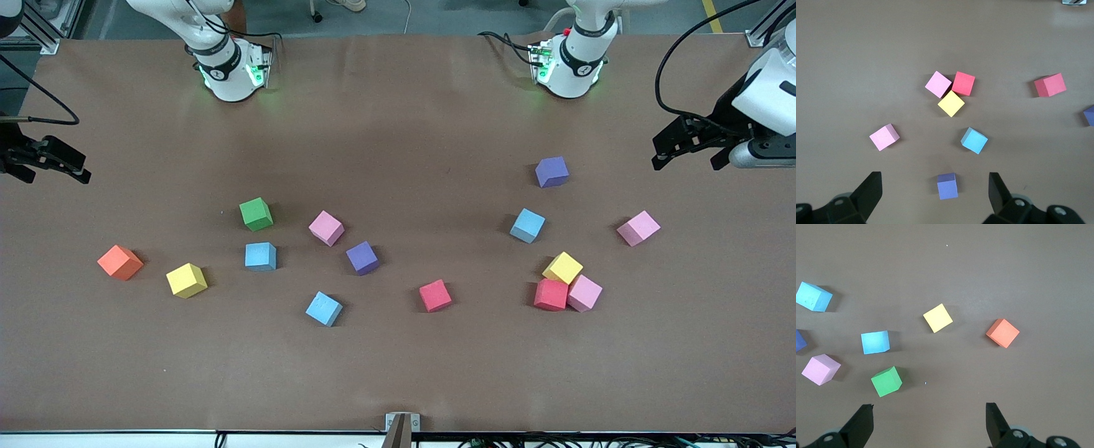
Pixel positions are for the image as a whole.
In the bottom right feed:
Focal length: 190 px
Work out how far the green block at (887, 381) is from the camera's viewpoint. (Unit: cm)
Approx. 54.7 cm

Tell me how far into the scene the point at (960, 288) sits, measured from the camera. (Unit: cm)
Approx. 58.7 cm

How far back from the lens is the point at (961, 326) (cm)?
Approx. 59.7 cm

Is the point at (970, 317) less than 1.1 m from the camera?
Yes

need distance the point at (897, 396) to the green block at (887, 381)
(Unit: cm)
Approx. 9.5 cm

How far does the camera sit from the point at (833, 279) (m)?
Approx. 0.579 m

